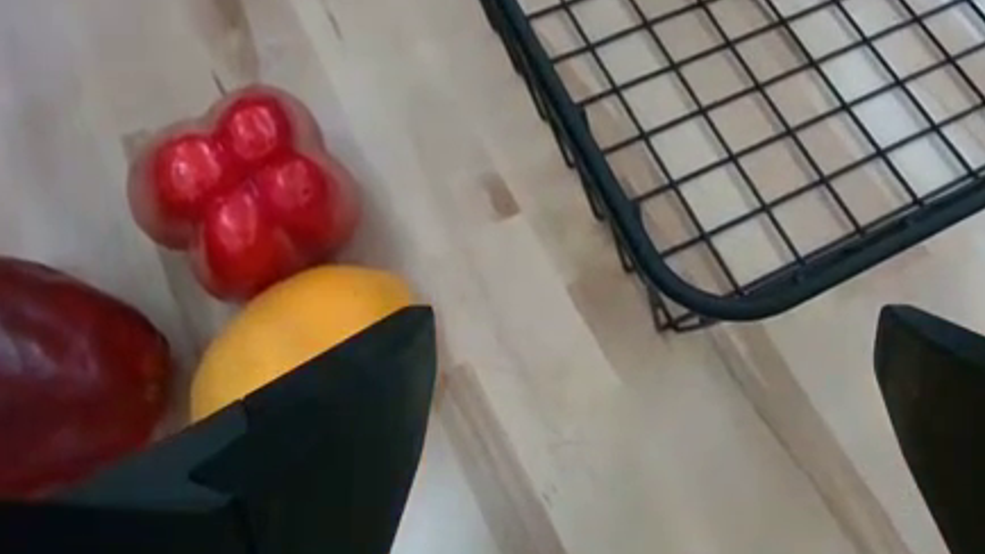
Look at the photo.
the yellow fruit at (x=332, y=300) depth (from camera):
8.9 inches.
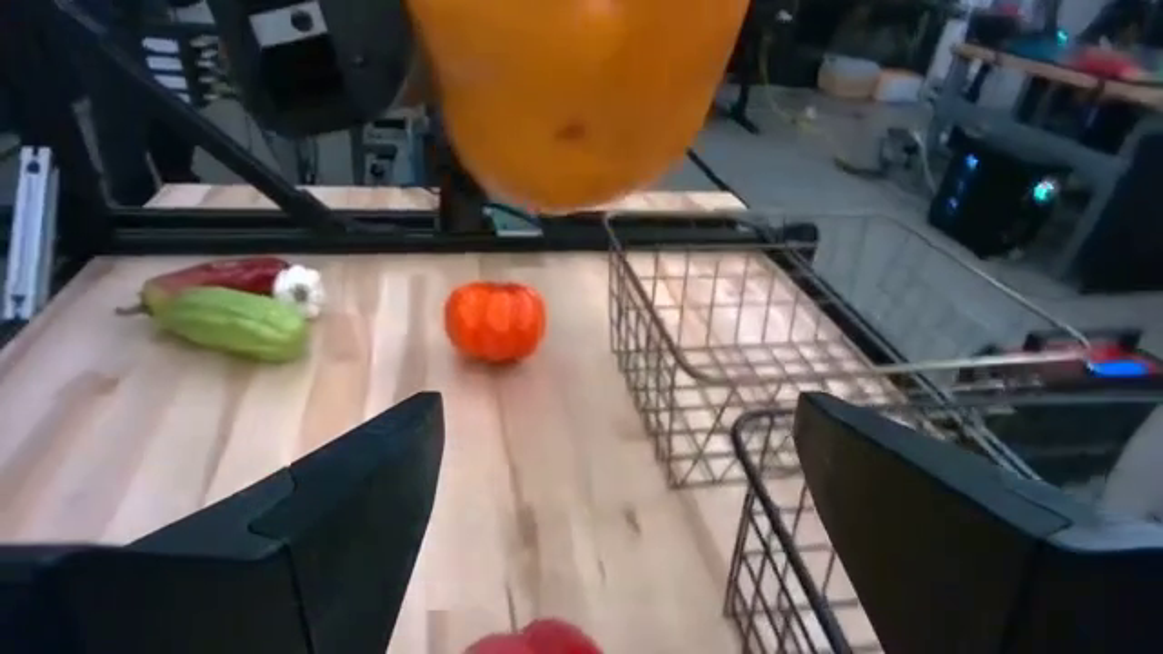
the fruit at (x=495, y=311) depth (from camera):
18.1 inches.
